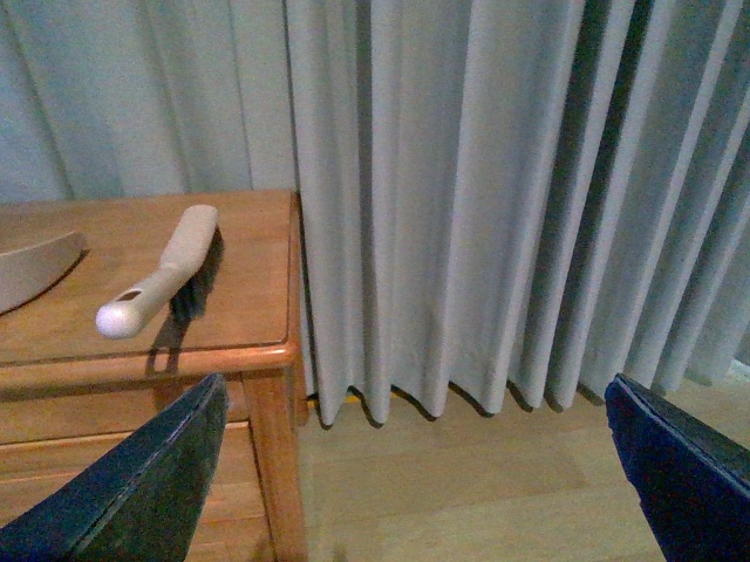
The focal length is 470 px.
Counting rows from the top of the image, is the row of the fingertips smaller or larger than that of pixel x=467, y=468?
smaller
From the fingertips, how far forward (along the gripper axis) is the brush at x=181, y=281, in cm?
25.0 cm
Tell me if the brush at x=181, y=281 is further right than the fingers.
no
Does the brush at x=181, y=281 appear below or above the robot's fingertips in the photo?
above
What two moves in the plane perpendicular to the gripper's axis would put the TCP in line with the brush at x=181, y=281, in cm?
left: 16.5 cm, down: 11.5 cm
